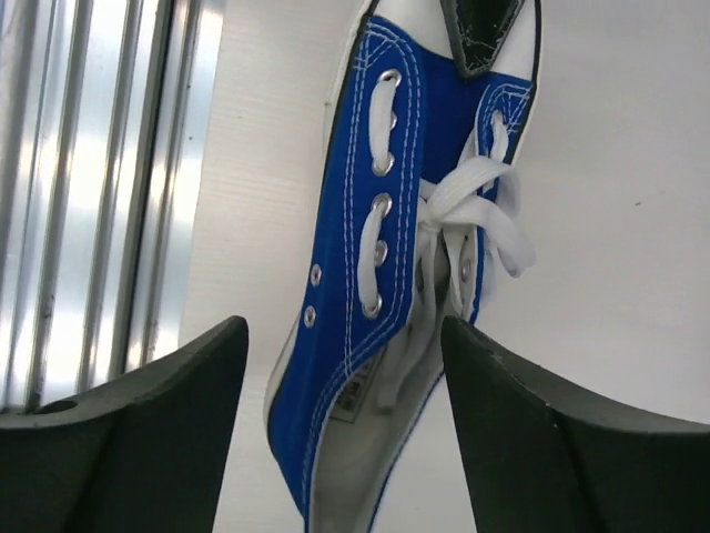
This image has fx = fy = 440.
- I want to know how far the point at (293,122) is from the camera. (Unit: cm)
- From where the picture was taken, the point at (293,122) is about 30.1cm away.
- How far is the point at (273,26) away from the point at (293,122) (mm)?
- A straight line from the point at (273,26) to the point at (293,122) would be 67mm long.
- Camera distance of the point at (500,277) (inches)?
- The camera is separated from the point at (500,277) by 12.9in.
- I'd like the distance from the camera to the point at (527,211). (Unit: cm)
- From the viewpoint of this photo, the point at (527,211) is 32.9cm away.
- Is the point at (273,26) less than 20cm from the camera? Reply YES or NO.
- NO
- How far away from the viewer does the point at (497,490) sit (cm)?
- The z-distance from the camera to the point at (497,490) is 9.7cm.
